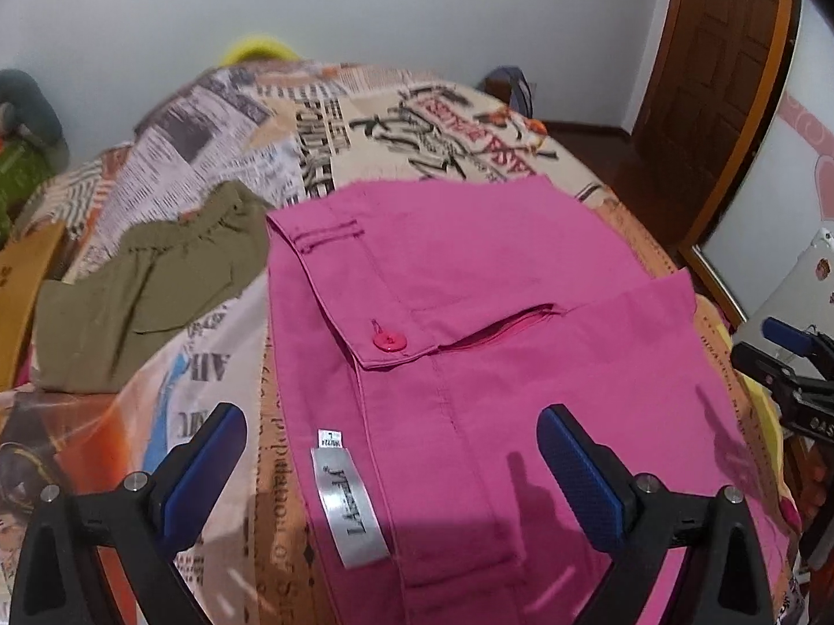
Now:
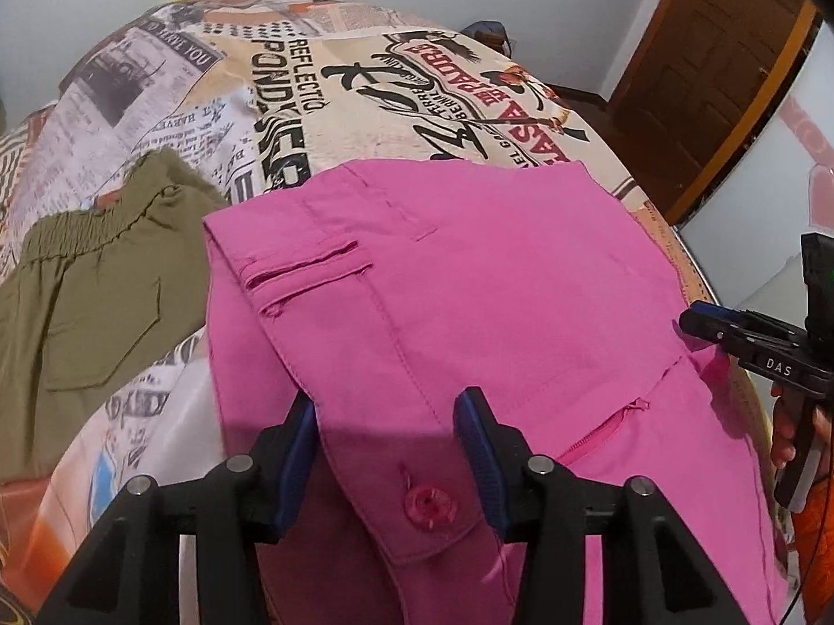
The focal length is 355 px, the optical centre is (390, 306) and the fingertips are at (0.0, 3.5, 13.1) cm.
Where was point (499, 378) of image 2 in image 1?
[440, 288]
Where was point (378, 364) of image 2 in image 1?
[362, 274]
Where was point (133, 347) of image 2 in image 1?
[210, 299]
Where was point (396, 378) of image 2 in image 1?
[373, 281]
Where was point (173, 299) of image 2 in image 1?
[242, 272]
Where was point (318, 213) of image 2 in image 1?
[335, 208]
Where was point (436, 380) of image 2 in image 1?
[401, 283]
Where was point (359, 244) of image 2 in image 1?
[357, 222]
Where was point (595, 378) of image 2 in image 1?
[510, 293]
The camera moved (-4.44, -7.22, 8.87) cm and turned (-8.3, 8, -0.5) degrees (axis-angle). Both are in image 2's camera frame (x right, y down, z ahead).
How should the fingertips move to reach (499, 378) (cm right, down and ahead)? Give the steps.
Same point in image 1: (440, 288)
Lens distortion: small
With the camera's turn undone = (440, 288) rotated by (8.3, -8, 0.5) degrees = (391, 236)
Shift in y = 236 - 378 = -142 px
Pixels from centre = 236 - 306 = -70 px
Depth = (focal length · move down - pixels from centre · move ahead) / shift = (355 · (-7.22) - (-70) · 8.87) / (-142) = (-2563.1 - (-620.9)) / (-142) = -1942.2 / (-142) = 13.7 cm
Right of the camera ≈ 4.4 cm
Down from the camera ≈ 2.9 cm
Offset = (right, down, depth) - fingertips = (4.4, 2.9, 13.7) - (0.0, 3.5, 13.1) = (4.4, -0.6, 0.6) cm
Is that point where the fingertips would close? maybe
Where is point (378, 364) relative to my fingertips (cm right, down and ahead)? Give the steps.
Same point in image 1: (362, 274)
Lens distortion: small
With the camera's turn undone = (362, 274) rotated by (8.3, -8, 0.5) degrees = (310, 219)
Shift in y = 219 - 364 = -145 px
Pixels from centre = 219 - 306 = -87 px
Depth = (focal length · move down - pixels from centre · move ahead) / shift = (355 · (-7.22) - (-87) · 8.87) / (-145) = (-2563.1 - (-771.69)) / (-145) = -1791.41 / (-145) = 12.4 cm
Right of the camera = (x - centre x) · depth / focal length = (378 - 390) · 12.4 / 355 = -0.4 cm
Down from the camera = (y - centre y) · depth / focal length = (364 - 306) · 12.4 / 355 = 2.0 cm
Offset = (right, down, depth) - fingertips = (-0.4, 2.0, 12.4) - (0.0, 3.5, 13.1) = (-0.4, -1.5, -0.7) cm
Is that point where the fingertips would close? maybe
